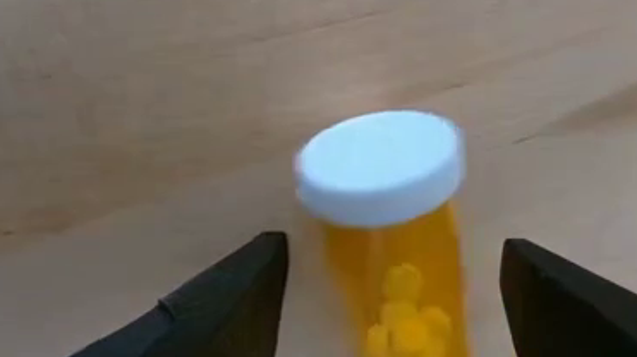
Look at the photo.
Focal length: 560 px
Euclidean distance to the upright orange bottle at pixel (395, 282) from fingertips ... 0.4 centimetres
